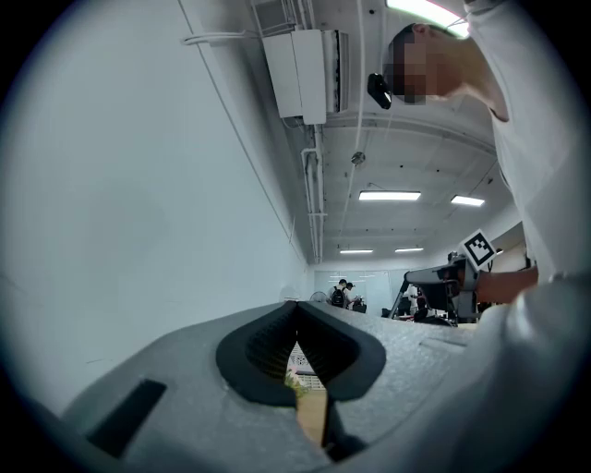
depth of the spot at <342, 207>
Answer:
About 3.99 meters.
depth of the spot at <328, 275>
Answer:
About 5.25 meters.
depth of the spot at <219, 211>
Answer:
About 0.74 meters.
depth of the spot at <351, 230>
Answer:
About 5.17 meters.
depth of the spot at <391, 271>
Answer:
About 4.89 meters.
depth of the spot at <288, 239>
Answer:
About 2.46 meters.
Guess how far the spot at <259, 183> is from the lens.
Answer:
It's about 1.28 meters away.
